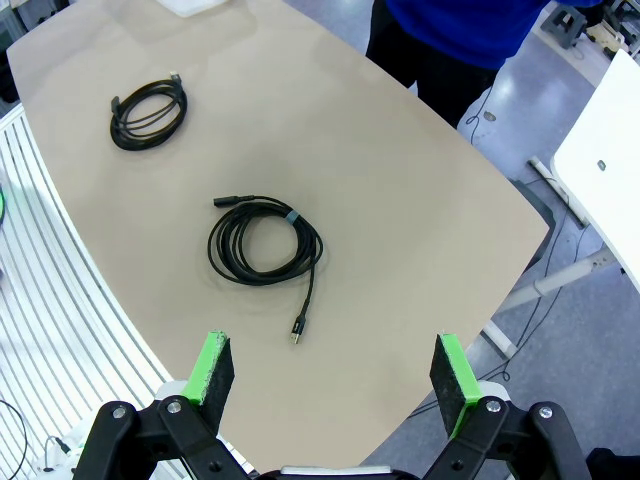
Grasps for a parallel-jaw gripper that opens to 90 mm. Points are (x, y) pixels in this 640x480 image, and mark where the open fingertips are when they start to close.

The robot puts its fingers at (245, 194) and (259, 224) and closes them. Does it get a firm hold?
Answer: Yes

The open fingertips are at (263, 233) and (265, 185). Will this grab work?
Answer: Yes

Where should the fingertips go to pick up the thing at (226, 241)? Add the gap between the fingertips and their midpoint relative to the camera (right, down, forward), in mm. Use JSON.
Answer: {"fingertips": [[211, 215], [252, 243]], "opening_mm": 71, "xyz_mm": [-121, -24, 480]}

